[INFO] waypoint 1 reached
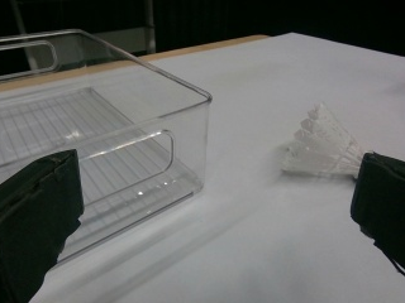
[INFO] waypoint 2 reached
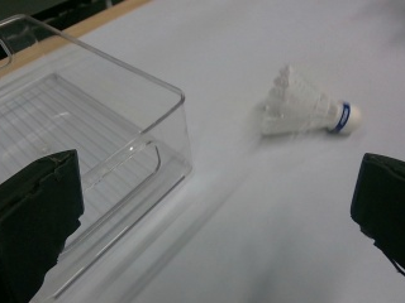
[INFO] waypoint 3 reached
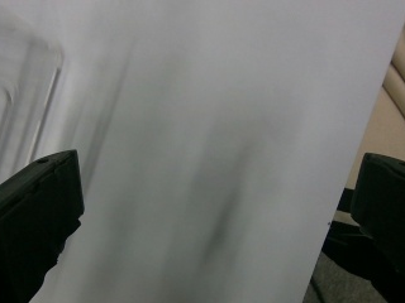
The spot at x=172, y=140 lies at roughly 6.7 inches from the camera.
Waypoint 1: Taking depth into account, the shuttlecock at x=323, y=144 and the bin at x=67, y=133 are 9.4 inches apart.
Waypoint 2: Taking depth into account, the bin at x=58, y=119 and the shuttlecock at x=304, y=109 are 9.6 inches apart.
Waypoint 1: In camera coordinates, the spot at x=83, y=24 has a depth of 44.9 inches.
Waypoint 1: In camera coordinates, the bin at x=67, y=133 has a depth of 10.8 inches.
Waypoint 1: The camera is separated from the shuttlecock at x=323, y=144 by 8.5 inches.
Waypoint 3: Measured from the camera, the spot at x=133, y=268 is 6.9 inches away.
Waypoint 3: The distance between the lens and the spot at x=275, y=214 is 6.8 inches.
